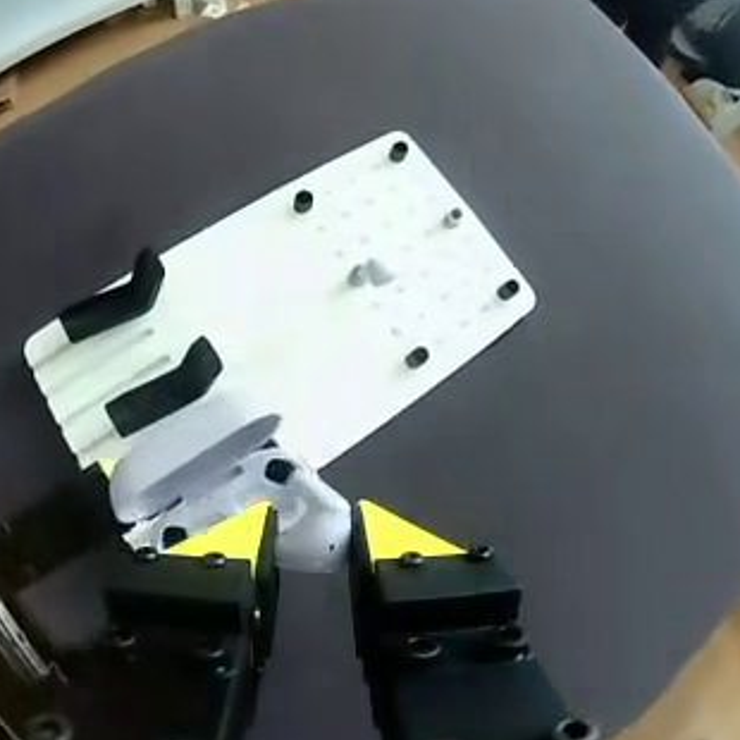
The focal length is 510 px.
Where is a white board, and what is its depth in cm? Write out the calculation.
Position in the image: (316, 344)
Edges: (214, 226), (349, 448)
Span in pixels = √((349 − 214)² + (448 − 226)²) = 260 px
Actual span ≈ 15.9 cm
Depth = focal length × actual span / span in pixels = 510 × 15.9 / 260 = 31.2 cm
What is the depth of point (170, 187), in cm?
31.9
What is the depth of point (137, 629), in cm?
6.9
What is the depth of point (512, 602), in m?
0.072
